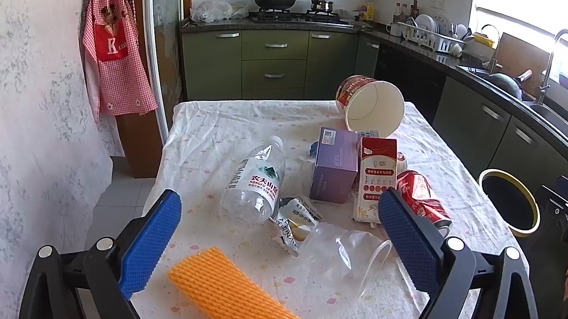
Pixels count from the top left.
Operator: If you set aside whichever of the foil wrapper and the red apron is farther from the camera, is the red apron what remains?
Robot: No.
Operator: Suppose a robot drags the red apron a little to the left. Relative to the image, is that toward the centre or away from the centre?
Robot: Away from the centre.
Operator: Using only one horizontal arrow key, which one, left or right, walks a crosshair from the foil wrapper onto the red apron?
Robot: Left.
Operator: Which vertical rule-of-thirds line is the red-and-white carton located at (x=375, y=178) farther from: right or left?
Robot: Left.
